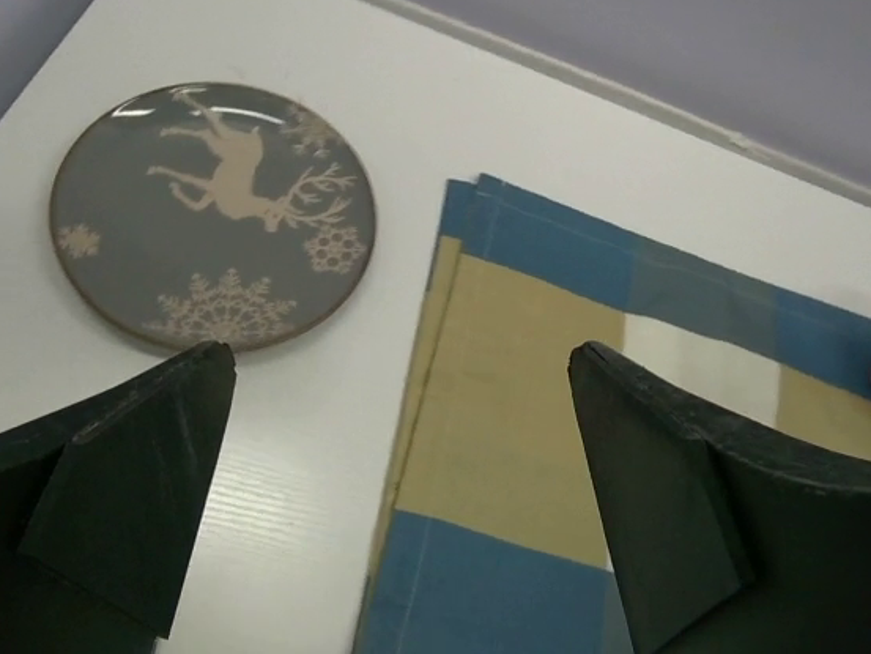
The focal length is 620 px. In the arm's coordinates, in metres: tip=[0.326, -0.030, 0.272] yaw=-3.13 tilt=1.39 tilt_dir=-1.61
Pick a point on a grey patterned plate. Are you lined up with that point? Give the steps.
Grey patterned plate: at (211, 208)
Where the gripper would land if lowered vertically: (299, 509)
Gap right in the image ≈ -0.082 m
Gap up in the image ≈ 0.197 m
Image right, in the arm's axes = (cos(yaw), sin(yaw)) = (cos(-3.13), sin(-3.13)) = (-1.000, -0.012)
Image up, in the arm's axes = (-sin(yaw), cos(yaw)) = (0.012, -1.000)
Move = gap right × image right + gap up × image up = -0.082 × (-1.000, -0.012) + 0.197 × (0.012, -1.000) = (0.084, -0.196) m
New position = tip + move = (0.326, -0.030) + (0.084, -0.196) = (0.410, -0.226) m
Distance to move = √(0.084² + (-0.196)²) = 0.213 m
Lined up (within 0.02 m)? 0.213 ≥ 0.02, so no
